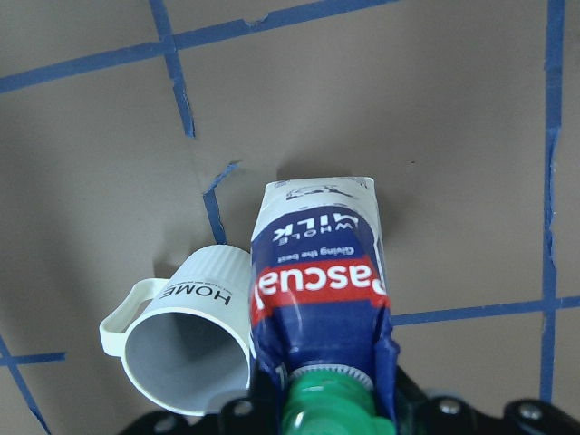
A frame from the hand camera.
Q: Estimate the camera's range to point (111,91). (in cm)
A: About 29.8 cm.
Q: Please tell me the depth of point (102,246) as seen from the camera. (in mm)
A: About 346 mm from the camera.
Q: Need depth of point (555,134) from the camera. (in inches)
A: Roughly 11.0 in from the viewpoint.
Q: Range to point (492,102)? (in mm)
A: 276 mm from the camera.
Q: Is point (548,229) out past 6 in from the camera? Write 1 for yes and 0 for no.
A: 1
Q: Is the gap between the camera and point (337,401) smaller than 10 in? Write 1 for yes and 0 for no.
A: 1
